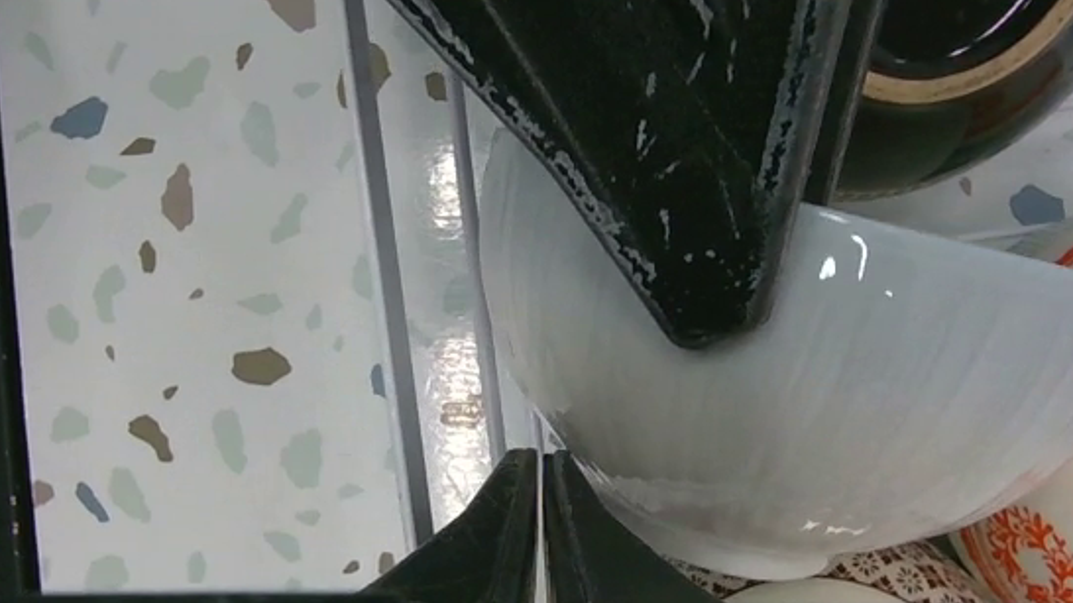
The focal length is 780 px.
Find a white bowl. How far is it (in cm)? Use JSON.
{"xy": [924, 374], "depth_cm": 9.5}
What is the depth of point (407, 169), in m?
0.24
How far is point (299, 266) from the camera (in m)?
0.25
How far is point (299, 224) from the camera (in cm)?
24.8
